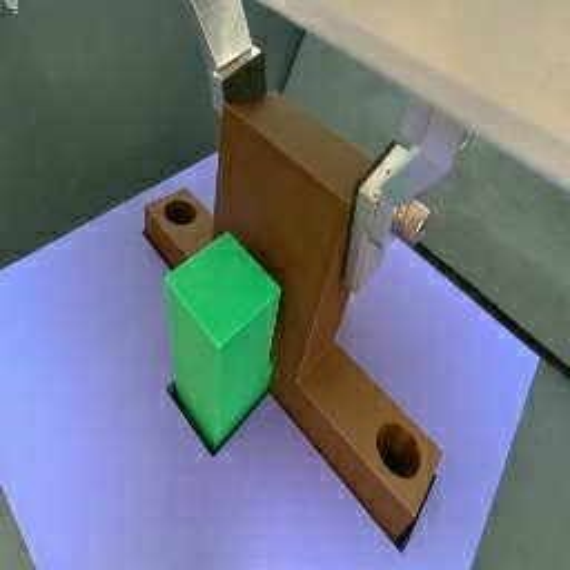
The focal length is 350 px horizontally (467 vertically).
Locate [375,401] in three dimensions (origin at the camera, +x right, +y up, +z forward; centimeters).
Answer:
(4.3, -3.9, 15.4)

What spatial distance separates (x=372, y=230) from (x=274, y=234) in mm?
37

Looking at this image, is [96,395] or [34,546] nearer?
[34,546]

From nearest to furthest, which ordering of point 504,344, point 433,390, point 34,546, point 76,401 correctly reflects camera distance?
point 34,546, point 76,401, point 433,390, point 504,344

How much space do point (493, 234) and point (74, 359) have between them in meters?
0.31

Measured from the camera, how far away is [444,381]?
183 millimetres

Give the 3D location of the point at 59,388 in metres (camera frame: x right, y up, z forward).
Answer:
(-0.095, -0.034, 0.148)

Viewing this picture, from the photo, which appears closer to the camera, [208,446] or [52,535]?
[52,535]

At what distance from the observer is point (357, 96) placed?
0.35 meters

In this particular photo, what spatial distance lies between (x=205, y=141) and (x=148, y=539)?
11.16 inches

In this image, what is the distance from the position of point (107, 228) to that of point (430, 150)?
180mm

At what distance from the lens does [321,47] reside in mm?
371

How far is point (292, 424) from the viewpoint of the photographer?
0.16 meters

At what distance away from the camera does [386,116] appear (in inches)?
13.24

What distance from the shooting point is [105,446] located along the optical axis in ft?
0.46

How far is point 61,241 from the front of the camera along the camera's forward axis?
0.631ft

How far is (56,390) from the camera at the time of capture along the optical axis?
0.484 feet

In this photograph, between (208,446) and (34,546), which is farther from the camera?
(208,446)

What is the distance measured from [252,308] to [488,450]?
0.13 m

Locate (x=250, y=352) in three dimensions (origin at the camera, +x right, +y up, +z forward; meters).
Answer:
(-0.011, -0.019, 0.130)

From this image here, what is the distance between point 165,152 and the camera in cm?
31.5

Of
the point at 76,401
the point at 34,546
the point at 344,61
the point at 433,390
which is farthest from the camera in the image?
the point at 344,61
